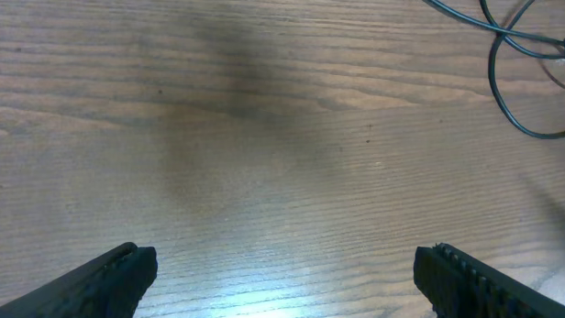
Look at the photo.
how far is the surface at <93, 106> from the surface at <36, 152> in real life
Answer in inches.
~2.0in
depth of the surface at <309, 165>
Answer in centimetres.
~26.0cm
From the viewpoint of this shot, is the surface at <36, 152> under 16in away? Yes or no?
yes
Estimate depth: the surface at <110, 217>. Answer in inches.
~8.8in
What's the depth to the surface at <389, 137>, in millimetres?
~281mm
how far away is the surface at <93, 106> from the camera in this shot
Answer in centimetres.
~23.2cm
